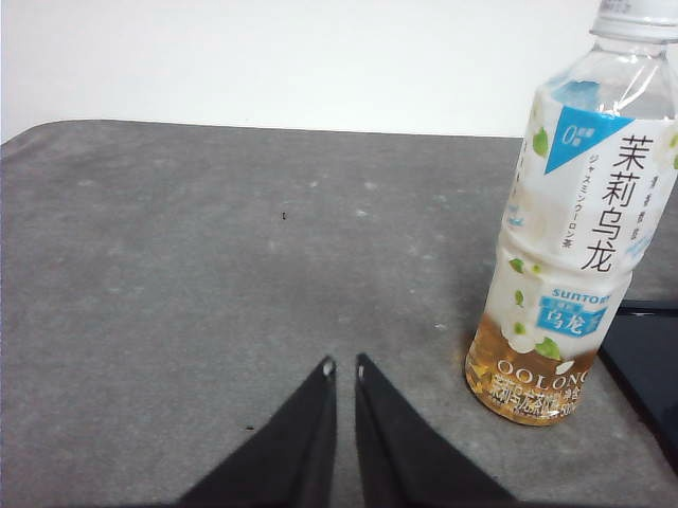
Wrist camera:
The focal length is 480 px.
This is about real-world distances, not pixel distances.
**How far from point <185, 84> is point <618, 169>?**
That's roughly 62 cm.

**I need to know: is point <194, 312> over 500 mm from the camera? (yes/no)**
no

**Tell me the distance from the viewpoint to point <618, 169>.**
I'd say 19 cm.

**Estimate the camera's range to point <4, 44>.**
Somewhere near 64 cm.

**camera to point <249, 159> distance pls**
60 cm from the camera.

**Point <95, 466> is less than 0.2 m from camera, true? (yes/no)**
no

